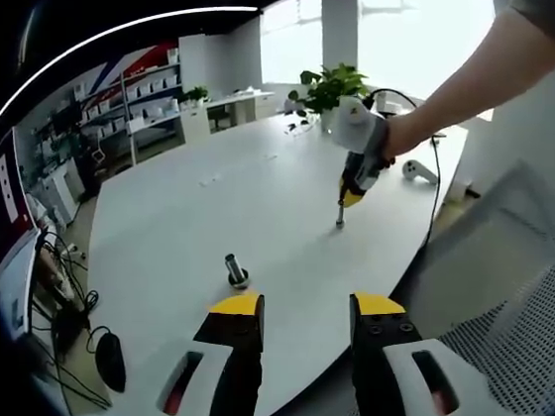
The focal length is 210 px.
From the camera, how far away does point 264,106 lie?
313.7 cm

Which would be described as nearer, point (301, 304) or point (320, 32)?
point (301, 304)

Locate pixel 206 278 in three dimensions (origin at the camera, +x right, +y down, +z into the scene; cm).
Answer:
(-13.3, 12.9, 35.7)

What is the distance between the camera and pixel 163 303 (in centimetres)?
31.4

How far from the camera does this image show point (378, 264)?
0.34 metres

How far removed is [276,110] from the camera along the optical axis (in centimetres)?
330.8

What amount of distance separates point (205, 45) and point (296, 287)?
623.9 centimetres

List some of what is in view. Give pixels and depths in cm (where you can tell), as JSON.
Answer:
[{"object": "potted plant", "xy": [330, 88], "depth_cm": 87.5}, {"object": "threaded stud", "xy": [236, 270], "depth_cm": 31.6}, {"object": "dark mouse", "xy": [111, 360]}]

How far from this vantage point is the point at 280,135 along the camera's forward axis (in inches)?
39.27

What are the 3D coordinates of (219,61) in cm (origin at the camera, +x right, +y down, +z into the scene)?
(-172.5, -395.0, 459.7)

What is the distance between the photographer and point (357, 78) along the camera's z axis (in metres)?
0.85

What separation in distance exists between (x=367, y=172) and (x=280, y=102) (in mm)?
4123

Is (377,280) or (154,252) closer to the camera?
(377,280)

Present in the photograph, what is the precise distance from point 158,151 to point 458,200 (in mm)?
5011

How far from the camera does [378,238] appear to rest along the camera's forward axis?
15.35 inches

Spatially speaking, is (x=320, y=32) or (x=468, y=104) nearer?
(x=468, y=104)

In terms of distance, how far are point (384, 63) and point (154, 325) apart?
3.10 m

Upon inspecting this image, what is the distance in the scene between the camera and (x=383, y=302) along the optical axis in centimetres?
9.4
